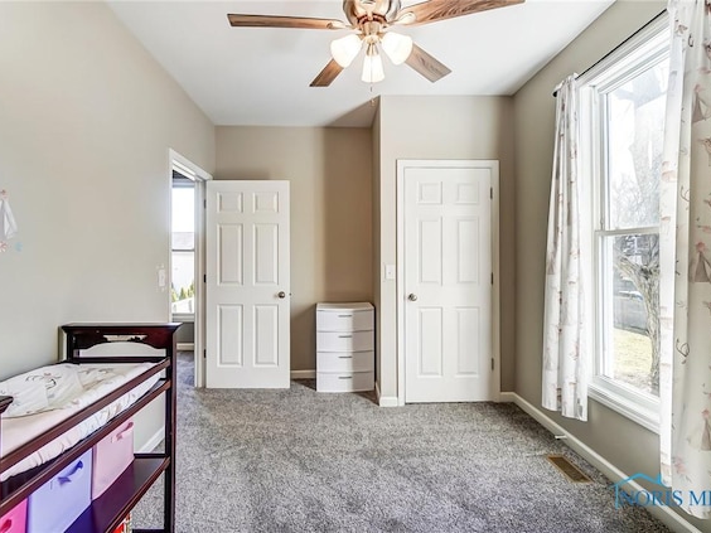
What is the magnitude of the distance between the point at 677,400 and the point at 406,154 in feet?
7.55

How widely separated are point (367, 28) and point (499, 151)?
1.80m

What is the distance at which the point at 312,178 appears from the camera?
3.67 metres

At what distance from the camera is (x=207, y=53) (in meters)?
2.29

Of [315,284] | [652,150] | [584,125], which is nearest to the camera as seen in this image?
[652,150]

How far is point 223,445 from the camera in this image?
7.57 feet

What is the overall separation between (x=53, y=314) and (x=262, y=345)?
2.02 meters

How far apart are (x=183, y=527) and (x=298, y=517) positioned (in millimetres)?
514

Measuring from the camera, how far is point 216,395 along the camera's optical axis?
3.17 m

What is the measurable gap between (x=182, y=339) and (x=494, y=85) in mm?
4694

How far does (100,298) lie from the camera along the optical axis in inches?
70.1

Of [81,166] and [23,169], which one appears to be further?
[81,166]

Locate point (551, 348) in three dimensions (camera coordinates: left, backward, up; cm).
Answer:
(-120, -224, -50)

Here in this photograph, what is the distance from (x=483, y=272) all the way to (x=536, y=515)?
175cm

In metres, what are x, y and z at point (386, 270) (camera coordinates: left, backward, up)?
(-0.25, -3.01, -0.03)

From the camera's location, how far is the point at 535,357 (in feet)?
9.08

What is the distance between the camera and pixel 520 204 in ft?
9.67

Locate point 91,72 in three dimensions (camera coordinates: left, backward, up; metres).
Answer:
(1.28, -1.70, 0.94)

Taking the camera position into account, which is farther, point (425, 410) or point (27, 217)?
point (425, 410)

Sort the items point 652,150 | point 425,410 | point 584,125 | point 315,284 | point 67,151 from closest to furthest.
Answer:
point 67,151 < point 652,150 < point 584,125 < point 425,410 < point 315,284

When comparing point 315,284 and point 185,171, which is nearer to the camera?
point 185,171

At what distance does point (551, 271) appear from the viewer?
89.9 inches

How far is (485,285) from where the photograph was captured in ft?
9.99
